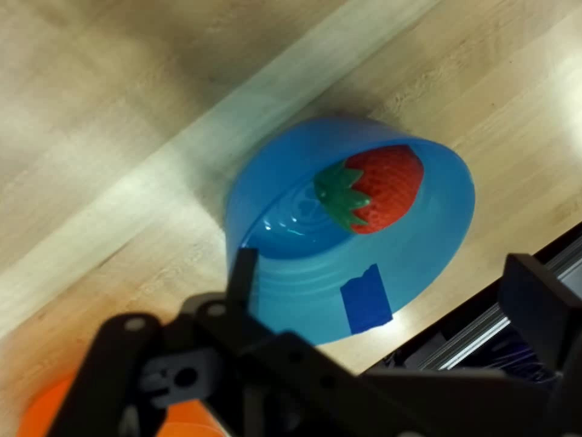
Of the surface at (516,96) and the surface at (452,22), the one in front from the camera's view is the surface at (452,22).
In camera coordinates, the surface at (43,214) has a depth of 18.2 cm.
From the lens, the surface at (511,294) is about 15.1 cm away.
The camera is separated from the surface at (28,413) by 24.3 cm.
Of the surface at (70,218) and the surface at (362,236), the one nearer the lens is the surface at (70,218).
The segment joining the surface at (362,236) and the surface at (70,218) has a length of 15.1 cm.
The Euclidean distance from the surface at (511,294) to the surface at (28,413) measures 24.9 cm.
